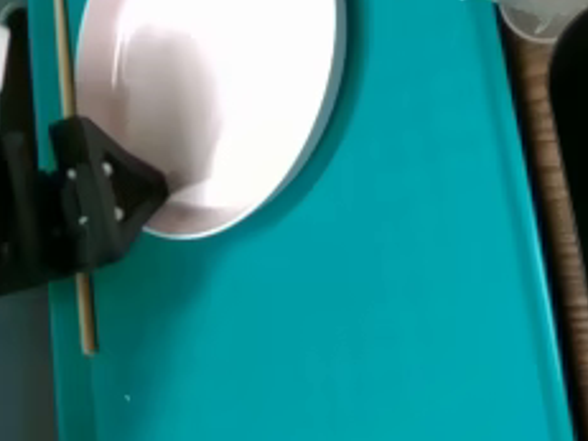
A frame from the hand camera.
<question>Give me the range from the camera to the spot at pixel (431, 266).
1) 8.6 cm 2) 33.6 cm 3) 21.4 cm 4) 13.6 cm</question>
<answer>2)</answer>
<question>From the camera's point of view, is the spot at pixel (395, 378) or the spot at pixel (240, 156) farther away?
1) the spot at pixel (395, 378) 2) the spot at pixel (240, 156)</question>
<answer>2)</answer>
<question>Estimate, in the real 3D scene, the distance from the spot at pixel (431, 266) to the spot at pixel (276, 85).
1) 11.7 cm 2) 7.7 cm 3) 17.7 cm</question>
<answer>1)</answer>
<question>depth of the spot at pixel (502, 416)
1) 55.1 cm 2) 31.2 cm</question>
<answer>2)</answer>
